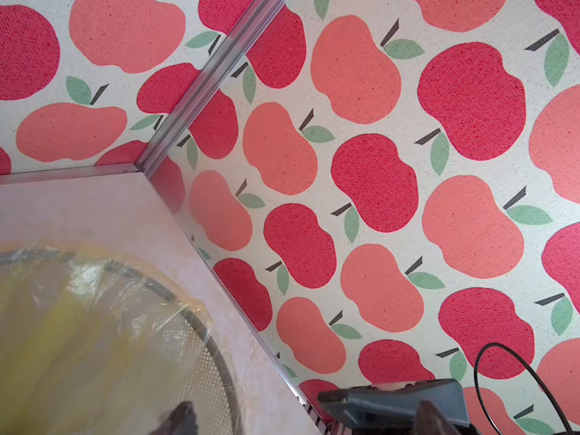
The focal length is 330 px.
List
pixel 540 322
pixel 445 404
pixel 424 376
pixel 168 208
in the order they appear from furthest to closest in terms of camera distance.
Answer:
pixel 168 208, pixel 424 376, pixel 540 322, pixel 445 404

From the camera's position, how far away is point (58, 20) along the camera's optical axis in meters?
0.439

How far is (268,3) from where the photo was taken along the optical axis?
25.13 inches

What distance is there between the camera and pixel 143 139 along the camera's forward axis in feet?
2.496

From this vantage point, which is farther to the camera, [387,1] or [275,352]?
[275,352]

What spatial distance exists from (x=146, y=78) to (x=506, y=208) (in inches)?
26.40

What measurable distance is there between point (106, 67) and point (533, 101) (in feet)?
2.217

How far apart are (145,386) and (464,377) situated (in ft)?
2.022

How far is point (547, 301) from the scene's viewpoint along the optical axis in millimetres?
560

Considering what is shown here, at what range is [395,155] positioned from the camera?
61.3 centimetres

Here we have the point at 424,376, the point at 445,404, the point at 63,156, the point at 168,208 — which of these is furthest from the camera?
the point at 168,208

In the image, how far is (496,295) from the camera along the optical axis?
58.9 cm

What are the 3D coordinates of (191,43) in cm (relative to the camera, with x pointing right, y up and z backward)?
(-17.6, 29.5, -62.5)

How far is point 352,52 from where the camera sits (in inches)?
24.11

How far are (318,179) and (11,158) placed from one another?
51.4 cm

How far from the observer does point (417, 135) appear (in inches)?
23.31

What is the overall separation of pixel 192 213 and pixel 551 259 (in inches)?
29.01

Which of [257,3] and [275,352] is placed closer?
[257,3]

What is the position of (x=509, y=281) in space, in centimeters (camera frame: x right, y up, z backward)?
(39.5, -10.9, -57.8)

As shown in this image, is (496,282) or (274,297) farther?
(274,297)

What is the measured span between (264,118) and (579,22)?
0.534 meters

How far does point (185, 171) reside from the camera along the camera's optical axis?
2.634ft

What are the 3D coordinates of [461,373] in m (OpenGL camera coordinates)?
(0.345, -0.293, -0.642)
